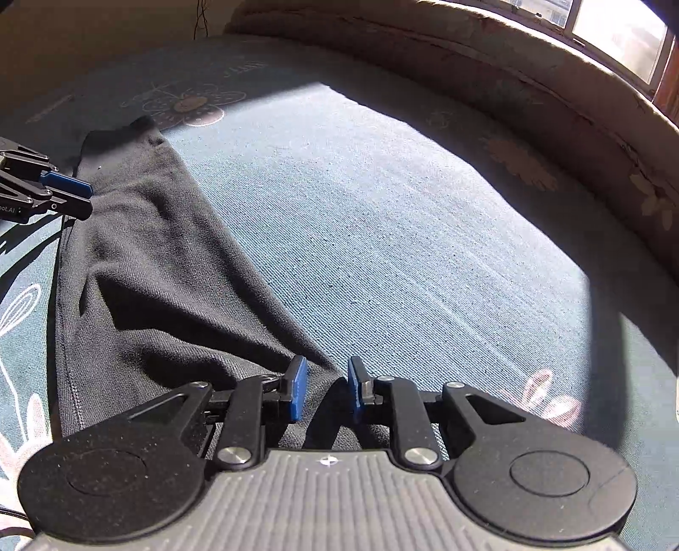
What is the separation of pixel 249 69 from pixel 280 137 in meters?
0.321

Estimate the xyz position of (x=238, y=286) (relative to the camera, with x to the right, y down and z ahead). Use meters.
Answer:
(-0.056, -0.003, 0.188)

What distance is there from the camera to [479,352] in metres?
0.182

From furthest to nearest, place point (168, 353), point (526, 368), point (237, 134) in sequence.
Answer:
1. point (237, 134)
2. point (526, 368)
3. point (168, 353)

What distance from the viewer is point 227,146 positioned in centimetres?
28.7

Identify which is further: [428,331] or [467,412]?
[428,331]

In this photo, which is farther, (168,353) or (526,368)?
(526,368)

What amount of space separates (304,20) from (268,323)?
0.921 m

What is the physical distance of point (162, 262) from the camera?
0.188 m

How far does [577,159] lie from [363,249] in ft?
1.570

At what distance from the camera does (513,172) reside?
1.123ft

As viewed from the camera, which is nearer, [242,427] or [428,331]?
[242,427]

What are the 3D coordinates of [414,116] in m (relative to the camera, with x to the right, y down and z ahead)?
(0.119, -0.251, 0.392)

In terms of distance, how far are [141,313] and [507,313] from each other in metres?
0.240

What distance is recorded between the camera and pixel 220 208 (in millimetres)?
229

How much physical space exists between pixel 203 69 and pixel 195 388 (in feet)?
2.137

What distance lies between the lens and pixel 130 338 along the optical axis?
5.99 inches

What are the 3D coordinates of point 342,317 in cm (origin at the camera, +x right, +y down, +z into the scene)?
(0.7, 1.5, 18.6)

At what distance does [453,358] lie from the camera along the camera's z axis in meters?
0.178

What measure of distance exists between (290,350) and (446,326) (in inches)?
3.87

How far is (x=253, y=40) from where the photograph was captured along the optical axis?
70.0 cm

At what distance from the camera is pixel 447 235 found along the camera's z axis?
0.243m

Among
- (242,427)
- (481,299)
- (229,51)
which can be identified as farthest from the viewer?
(229,51)
